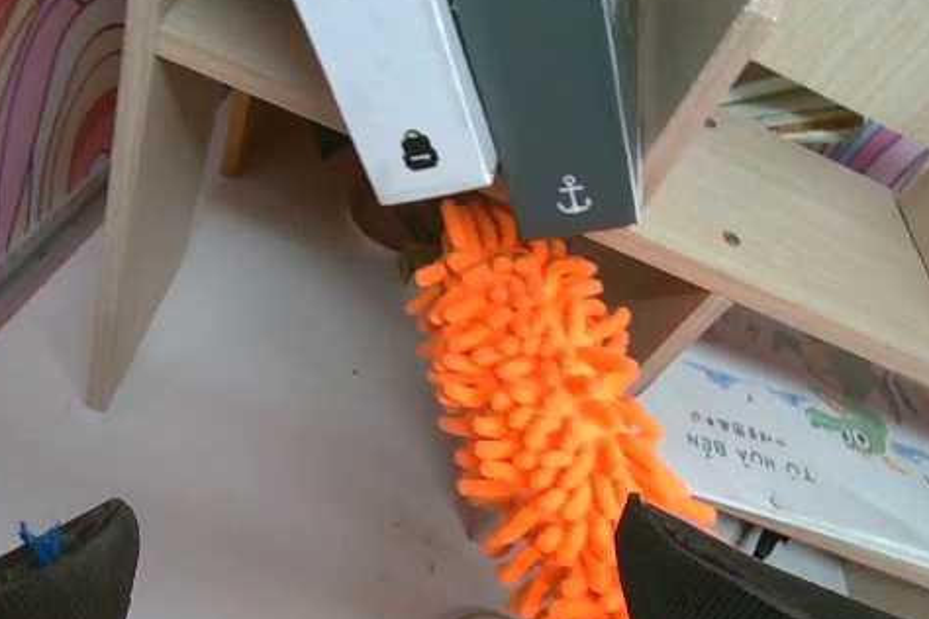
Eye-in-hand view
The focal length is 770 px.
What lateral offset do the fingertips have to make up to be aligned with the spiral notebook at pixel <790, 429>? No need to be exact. right by 248 mm
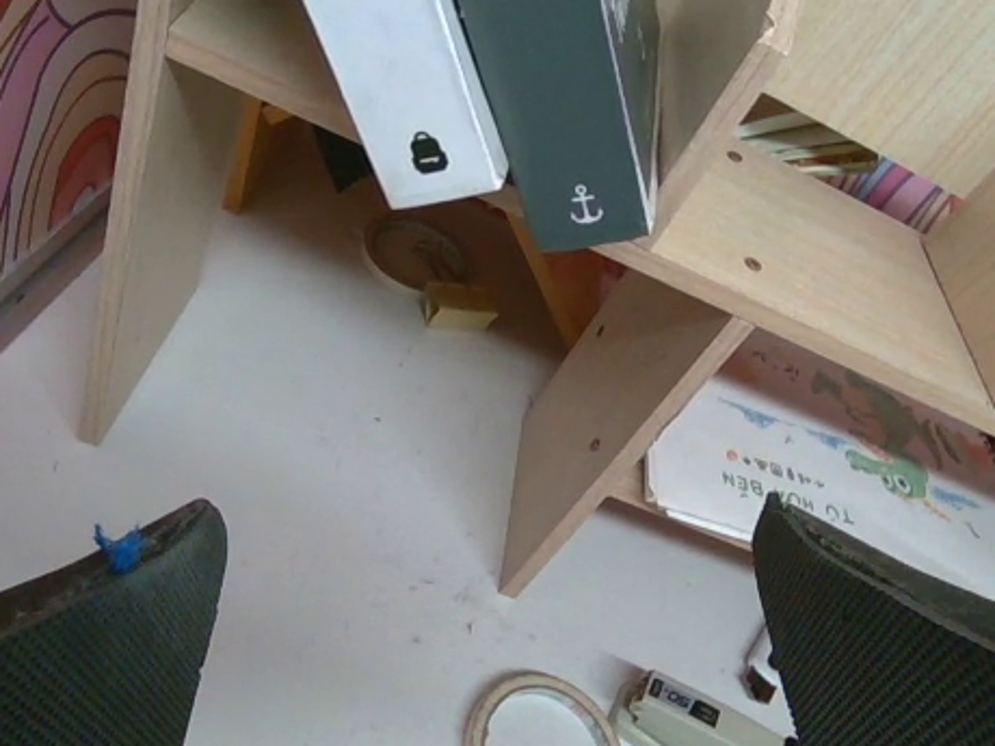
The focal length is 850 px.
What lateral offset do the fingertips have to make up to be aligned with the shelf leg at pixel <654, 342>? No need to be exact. right by 79 mm
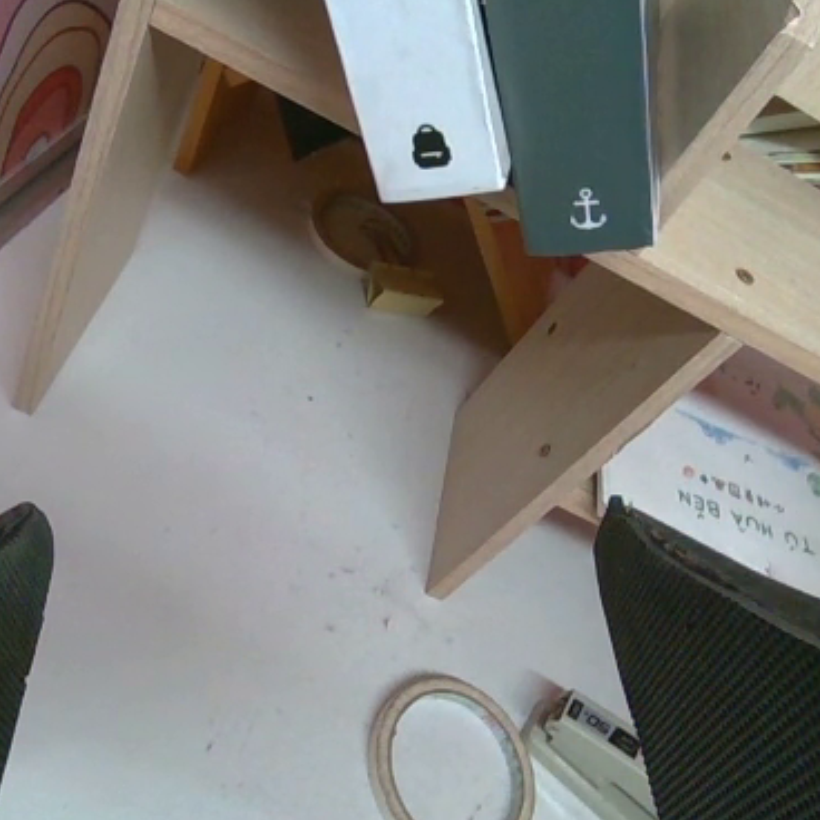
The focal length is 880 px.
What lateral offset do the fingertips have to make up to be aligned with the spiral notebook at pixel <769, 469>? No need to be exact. right by 243 mm
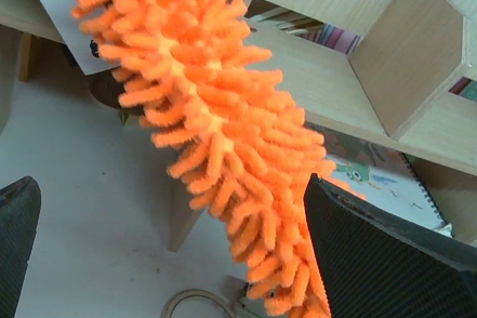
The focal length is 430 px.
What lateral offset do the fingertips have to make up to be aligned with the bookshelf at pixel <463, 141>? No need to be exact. right by 300 mm
